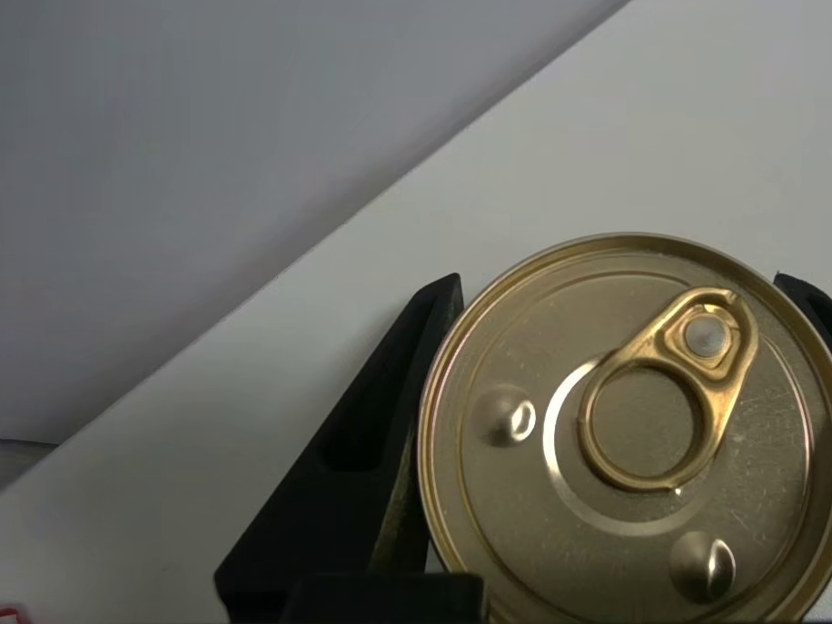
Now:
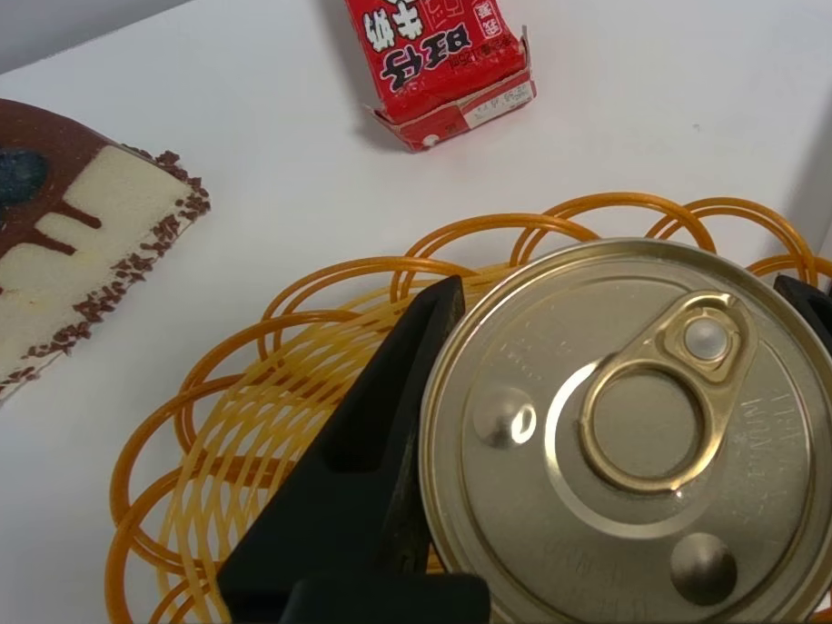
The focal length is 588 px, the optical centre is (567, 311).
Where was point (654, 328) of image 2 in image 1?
moved
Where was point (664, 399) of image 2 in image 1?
moved
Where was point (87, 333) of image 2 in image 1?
out of view
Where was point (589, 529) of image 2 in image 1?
moved
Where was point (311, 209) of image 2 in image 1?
out of view
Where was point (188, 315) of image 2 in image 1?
out of view
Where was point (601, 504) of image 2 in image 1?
moved
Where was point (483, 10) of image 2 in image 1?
out of view
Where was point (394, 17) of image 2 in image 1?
out of view
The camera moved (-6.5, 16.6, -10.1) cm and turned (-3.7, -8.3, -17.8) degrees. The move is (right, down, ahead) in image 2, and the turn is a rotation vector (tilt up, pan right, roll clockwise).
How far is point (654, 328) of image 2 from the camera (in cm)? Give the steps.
Match in image 1: it moved, so can't triangulate
Estimated depth: about 9.0 cm
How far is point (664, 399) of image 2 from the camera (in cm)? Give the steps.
Match in image 1: it moved, so can't triangulate
Estimated depth: about 8.7 cm
